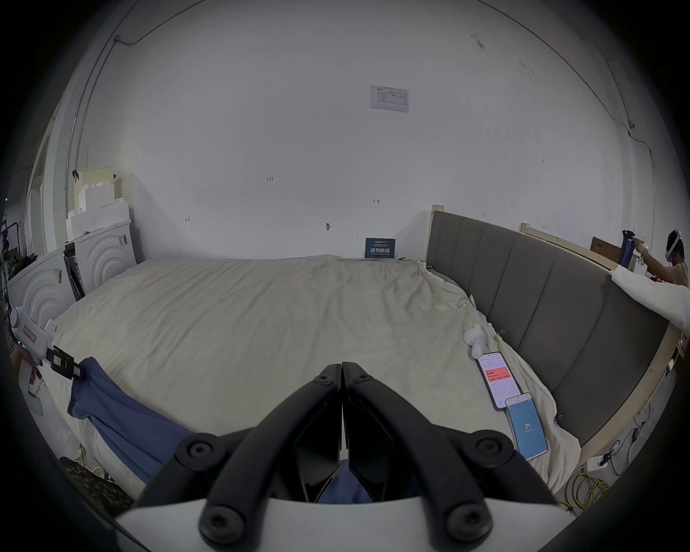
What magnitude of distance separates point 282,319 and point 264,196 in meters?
0.813

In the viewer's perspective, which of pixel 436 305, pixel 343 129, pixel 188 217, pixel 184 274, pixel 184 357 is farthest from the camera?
pixel 188 217

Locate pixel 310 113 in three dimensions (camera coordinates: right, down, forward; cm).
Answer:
(-19.2, -90.4, 88.7)

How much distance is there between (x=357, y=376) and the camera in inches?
3.47

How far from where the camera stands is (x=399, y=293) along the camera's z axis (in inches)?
28.44

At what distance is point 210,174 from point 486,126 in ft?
5.864

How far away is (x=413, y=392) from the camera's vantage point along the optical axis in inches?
14.06

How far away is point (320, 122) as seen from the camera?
0.910 metres

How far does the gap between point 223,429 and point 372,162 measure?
1.232 m

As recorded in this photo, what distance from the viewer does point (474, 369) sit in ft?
1.280

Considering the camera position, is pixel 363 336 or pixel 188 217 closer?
pixel 363 336

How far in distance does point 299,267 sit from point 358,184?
0.556m

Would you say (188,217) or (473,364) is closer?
(473,364)

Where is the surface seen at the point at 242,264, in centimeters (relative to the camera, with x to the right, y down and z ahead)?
(-55.5, -6.4, 101.3)

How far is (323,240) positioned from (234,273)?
530 mm

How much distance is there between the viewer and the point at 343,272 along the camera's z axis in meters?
0.931

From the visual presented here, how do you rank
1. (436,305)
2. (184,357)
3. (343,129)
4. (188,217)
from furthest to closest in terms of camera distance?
(188,217)
(343,129)
(436,305)
(184,357)

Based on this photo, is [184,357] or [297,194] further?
[297,194]

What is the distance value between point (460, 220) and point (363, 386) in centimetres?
86.3

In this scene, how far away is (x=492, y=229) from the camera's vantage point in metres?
0.537

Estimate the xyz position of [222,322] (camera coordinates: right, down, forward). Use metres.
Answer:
(-0.367, 0.139, 0.533)

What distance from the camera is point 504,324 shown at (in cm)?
45.0

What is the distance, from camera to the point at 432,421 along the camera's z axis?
0.956 feet
